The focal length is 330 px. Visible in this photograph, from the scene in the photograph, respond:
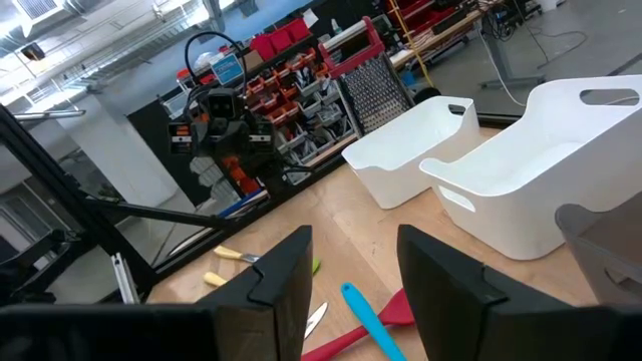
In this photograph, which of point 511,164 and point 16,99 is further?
point 16,99

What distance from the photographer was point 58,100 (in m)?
3.95

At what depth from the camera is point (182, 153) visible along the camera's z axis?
568mm

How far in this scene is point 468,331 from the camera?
6.4cm

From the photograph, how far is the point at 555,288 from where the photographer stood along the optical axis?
25.4cm

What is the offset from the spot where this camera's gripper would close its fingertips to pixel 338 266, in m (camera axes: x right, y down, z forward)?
(0.011, 0.090, 0.323)

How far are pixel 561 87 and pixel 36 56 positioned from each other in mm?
4871

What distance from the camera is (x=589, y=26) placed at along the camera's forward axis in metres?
3.13

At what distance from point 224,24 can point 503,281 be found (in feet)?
16.37

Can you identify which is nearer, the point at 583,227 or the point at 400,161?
the point at 583,227

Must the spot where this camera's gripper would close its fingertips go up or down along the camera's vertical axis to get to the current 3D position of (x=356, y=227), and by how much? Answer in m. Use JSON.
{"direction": "down", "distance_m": 0.047}

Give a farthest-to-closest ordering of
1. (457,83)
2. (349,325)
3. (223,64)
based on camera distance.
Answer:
(457,83) → (223,64) → (349,325)

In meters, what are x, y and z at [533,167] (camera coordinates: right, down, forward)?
(0.257, -0.020, 0.395)

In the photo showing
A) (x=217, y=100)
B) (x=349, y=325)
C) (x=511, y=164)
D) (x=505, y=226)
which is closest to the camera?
(x=505, y=226)

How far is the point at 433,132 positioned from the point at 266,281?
57.3 cm

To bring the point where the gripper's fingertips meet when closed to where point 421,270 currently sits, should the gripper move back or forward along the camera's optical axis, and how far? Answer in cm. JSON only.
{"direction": "back", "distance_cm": 2.4}

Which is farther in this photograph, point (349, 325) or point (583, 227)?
point (349, 325)

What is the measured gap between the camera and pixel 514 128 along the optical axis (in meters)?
0.39

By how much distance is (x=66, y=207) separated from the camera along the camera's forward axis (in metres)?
0.65

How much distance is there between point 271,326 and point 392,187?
0.42 m

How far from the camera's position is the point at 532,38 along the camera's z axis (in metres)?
3.56

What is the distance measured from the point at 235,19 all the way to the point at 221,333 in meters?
5.01

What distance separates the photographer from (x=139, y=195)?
4541 millimetres

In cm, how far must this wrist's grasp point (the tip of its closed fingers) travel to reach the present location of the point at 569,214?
18.4

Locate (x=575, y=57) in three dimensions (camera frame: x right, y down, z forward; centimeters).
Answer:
(212.0, -106.1, 270.5)

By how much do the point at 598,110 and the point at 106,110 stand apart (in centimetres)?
503.9

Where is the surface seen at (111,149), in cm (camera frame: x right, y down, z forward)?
(-282.7, -46.1, 434.9)
